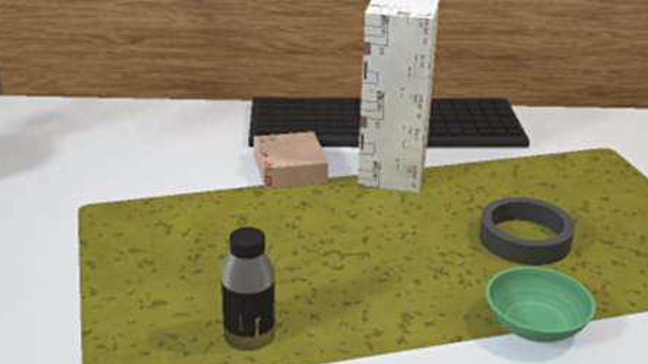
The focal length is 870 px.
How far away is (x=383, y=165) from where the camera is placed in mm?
999

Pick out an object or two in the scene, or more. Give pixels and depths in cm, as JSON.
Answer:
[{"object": "bottle", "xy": [248, 291], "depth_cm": 73.1}, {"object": "box", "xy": [290, 161], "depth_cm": 100.9}]

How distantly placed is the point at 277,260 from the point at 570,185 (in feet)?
1.240

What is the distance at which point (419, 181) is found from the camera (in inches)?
39.38

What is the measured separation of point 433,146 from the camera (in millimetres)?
1107

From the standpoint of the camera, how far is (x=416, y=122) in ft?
3.167

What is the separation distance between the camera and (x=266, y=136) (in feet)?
3.490

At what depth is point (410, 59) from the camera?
932 millimetres

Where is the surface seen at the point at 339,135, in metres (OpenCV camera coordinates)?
(0.020, -0.060, 1.105)

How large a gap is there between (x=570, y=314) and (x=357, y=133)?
399 millimetres

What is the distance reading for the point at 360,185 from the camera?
1018mm

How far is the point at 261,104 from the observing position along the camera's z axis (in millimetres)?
1174

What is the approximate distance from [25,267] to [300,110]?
0.437 metres

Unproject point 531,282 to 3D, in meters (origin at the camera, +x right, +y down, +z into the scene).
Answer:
(0.197, 0.095, 0.828)
